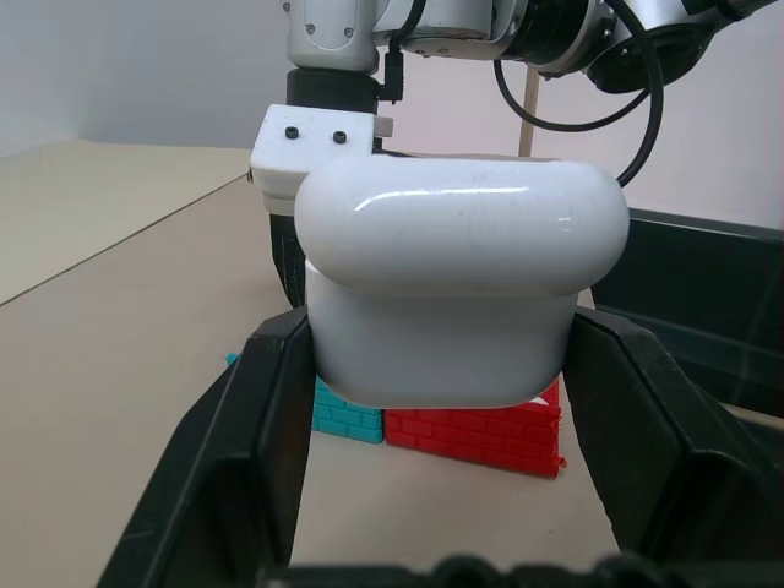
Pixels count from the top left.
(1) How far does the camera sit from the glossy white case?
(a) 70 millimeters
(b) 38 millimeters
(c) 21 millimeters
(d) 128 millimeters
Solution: (a)
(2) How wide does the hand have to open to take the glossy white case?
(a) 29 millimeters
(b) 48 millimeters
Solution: (b)
